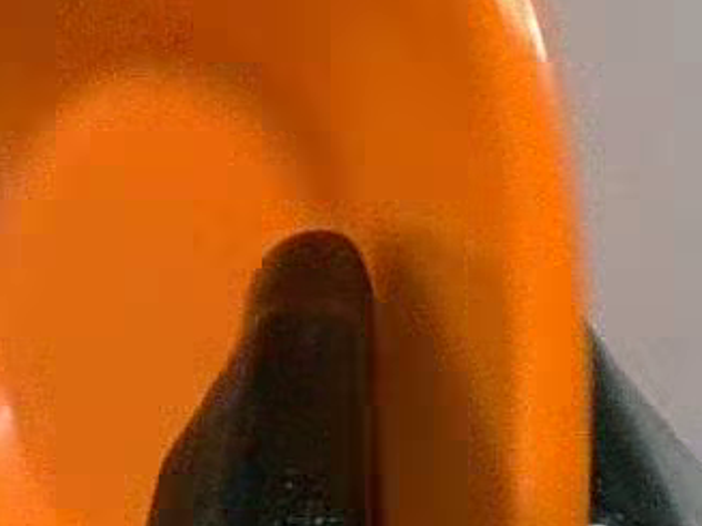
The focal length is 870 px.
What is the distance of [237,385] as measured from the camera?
70 mm

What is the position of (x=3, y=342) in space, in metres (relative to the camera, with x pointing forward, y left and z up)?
(0.157, 0.063, -0.014)

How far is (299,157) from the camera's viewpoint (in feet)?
0.381

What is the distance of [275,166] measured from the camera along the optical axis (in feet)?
0.395

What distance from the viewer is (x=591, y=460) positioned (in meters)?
0.061

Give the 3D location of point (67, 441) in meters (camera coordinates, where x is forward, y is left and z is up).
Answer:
(0.147, 0.048, -0.030)

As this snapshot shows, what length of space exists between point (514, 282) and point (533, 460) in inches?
0.47

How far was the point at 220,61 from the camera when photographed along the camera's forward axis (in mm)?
123

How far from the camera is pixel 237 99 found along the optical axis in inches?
4.86

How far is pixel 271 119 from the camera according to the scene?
0.120 metres

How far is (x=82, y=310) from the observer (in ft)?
0.474

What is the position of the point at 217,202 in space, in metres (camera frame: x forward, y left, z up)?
(0.128, 0.020, 0.009)

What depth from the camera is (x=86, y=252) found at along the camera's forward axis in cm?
14.4
